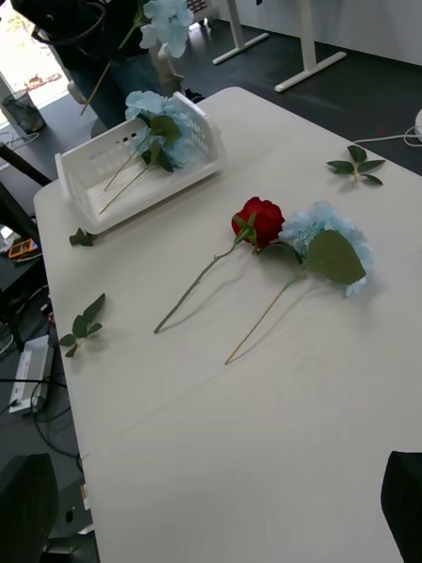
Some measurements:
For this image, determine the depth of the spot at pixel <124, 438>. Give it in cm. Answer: Approx. 52.3 centimetres.
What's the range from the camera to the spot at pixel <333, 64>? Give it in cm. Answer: Approx. 268.4 centimetres.
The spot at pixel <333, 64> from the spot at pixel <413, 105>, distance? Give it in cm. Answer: Approx. 89.3 centimetres.
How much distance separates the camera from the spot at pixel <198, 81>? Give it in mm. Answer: Approx. 3278 millimetres.
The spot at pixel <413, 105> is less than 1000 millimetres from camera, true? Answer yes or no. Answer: No.
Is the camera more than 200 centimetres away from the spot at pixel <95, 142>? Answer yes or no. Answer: No.
